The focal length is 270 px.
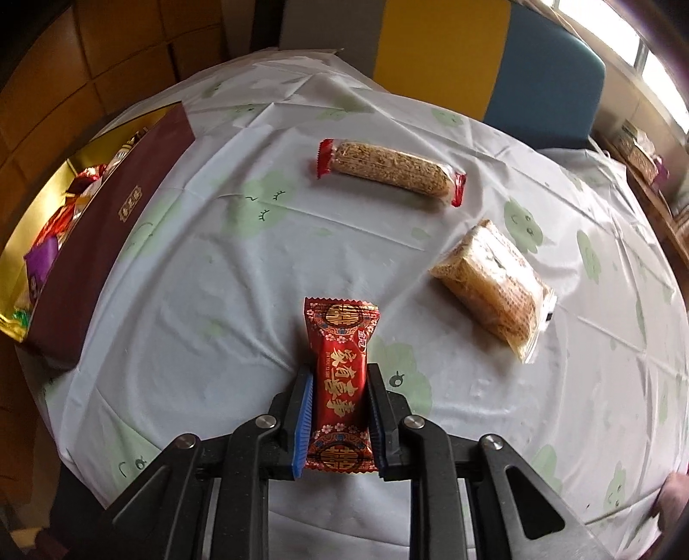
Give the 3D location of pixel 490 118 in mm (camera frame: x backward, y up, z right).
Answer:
(-575, 568, 471)

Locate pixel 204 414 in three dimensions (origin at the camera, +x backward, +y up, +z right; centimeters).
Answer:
(-11.0, -5.6, -6.6)

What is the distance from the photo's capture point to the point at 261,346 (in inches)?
5.06

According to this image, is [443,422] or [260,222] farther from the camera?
[260,222]

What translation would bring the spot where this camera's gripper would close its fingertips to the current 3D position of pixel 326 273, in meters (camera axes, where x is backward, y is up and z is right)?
(-0.021, 0.052, -0.008)

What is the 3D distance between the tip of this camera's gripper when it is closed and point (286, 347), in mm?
30

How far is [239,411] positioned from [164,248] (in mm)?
127

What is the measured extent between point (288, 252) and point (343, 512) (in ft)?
0.473

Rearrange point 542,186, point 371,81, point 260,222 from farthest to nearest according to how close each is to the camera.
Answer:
point 371,81 > point 542,186 > point 260,222

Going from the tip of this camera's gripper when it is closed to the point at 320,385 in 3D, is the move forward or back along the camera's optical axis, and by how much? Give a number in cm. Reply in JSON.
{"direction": "back", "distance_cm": 2.3}

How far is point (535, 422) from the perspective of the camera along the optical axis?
113mm

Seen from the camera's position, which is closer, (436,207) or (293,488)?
(293,488)

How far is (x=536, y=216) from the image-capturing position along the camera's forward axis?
190 millimetres

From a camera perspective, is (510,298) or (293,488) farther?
(510,298)

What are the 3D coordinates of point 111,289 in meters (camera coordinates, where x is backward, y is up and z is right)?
(-0.142, 0.009, -0.167)

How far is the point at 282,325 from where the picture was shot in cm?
13.5

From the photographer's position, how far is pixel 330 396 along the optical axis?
10.3cm

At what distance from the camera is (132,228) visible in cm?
16.7

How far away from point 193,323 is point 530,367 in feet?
0.661

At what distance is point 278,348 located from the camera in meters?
0.129

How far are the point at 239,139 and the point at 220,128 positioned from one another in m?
0.051

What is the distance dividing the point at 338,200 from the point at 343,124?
11.3 centimetres

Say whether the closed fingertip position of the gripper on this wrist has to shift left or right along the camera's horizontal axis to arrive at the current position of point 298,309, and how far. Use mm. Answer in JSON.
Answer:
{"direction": "left", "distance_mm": 22}

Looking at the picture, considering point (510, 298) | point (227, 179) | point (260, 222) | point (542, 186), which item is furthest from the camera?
point (542, 186)

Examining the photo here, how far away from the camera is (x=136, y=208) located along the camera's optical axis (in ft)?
0.547

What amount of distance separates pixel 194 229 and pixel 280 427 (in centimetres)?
15.0

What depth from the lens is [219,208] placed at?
0.171 meters
